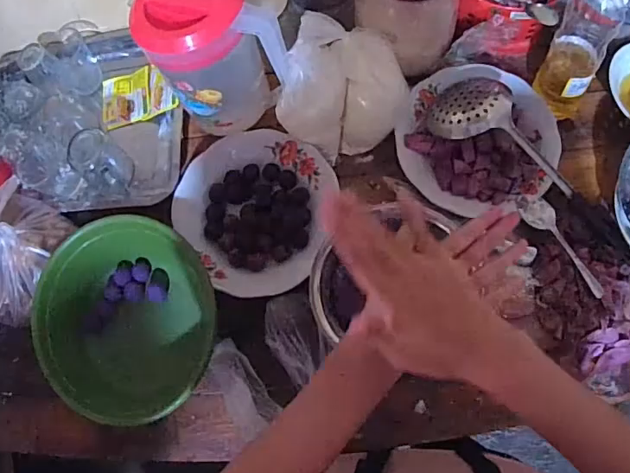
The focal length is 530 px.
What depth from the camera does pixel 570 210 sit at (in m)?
0.61

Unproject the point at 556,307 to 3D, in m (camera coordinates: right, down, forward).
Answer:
(0.279, 0.088, 0.574)

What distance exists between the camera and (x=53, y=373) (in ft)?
1.84

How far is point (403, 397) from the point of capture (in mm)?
606

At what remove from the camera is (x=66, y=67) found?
72.1cm

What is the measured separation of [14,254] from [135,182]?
196mm

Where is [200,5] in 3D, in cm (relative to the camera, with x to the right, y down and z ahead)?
(-12.2, -23.2, 49.9)

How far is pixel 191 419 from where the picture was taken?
0.60 metres

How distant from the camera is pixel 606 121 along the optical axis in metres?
0.65

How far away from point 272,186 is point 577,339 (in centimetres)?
42.5

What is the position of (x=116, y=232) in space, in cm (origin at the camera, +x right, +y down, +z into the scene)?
(-25.5, -0.2, 65.1)

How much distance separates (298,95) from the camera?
0.59 meters

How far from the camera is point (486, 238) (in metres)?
0.42

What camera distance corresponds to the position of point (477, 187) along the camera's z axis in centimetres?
62.0
